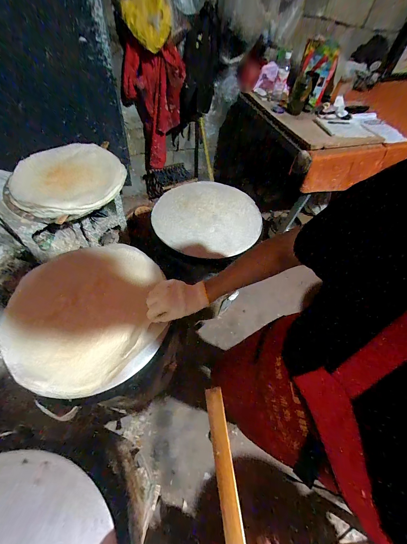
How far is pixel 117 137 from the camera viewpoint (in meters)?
1.49

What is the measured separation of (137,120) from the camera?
1508mm

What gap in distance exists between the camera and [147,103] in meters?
1.35

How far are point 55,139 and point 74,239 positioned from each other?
0.96 metres

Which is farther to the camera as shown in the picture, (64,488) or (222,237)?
(222,237)

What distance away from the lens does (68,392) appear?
1.427 feet

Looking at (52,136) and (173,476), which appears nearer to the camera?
(173,476)

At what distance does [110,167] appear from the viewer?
86.2 cm

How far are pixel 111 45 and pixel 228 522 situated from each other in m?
1.68

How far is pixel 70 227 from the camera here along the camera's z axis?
0.89 metres

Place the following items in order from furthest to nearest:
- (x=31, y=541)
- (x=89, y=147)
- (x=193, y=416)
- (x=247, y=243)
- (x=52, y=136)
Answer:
(x=52, y=136)
(x=193, y=416)
(x=89, y=147)
(x=247, y=243)
(x=31, y=541)

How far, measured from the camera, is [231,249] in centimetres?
69.3

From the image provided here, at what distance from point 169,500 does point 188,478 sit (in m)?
0.10

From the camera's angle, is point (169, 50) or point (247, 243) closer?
point (247, 243)

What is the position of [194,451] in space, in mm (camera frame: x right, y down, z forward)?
(-43, 834, 1038)

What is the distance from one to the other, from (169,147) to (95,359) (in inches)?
72.31

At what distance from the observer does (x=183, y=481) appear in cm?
96.1

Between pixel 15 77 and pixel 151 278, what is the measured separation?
1.38 meters

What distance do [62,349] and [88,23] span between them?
1.39m

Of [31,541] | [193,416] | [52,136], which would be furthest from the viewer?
[52,136]

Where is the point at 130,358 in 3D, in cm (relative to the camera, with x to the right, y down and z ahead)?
(-15.4, 18.2, 46.9)

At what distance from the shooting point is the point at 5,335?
48.5cm

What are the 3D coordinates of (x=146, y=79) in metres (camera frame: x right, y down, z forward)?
(-0.313, -1.055, 1.223)
